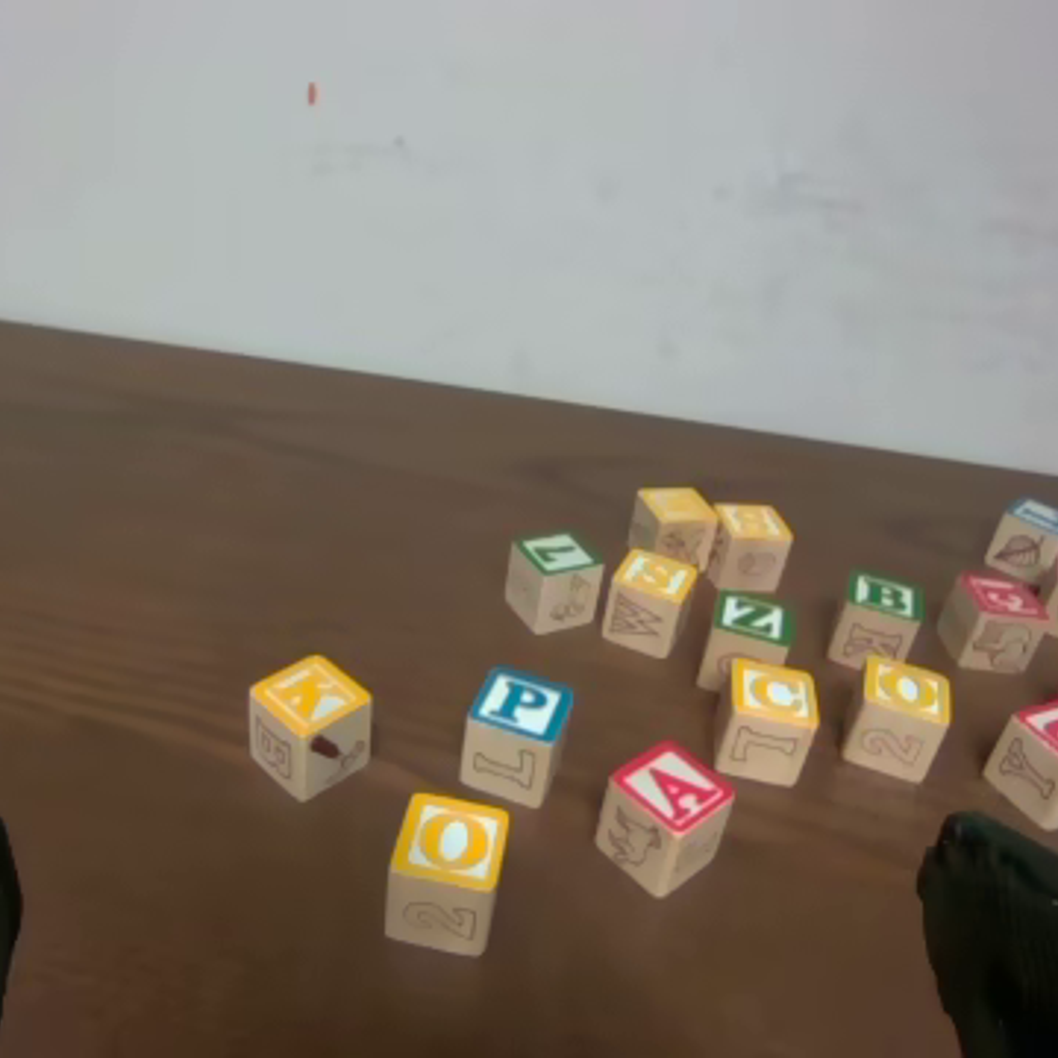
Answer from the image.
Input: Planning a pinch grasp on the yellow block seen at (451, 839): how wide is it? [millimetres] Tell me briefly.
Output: The real-world width of the yellow block seen at (451, 839) is close to 30 millimetres.
